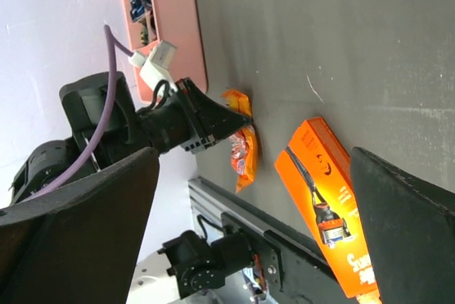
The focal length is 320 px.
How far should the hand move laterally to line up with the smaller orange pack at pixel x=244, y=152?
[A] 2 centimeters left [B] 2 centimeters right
[A] 2 centimeters left
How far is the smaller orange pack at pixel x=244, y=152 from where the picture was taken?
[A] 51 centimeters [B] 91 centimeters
[A] 51 centimeters
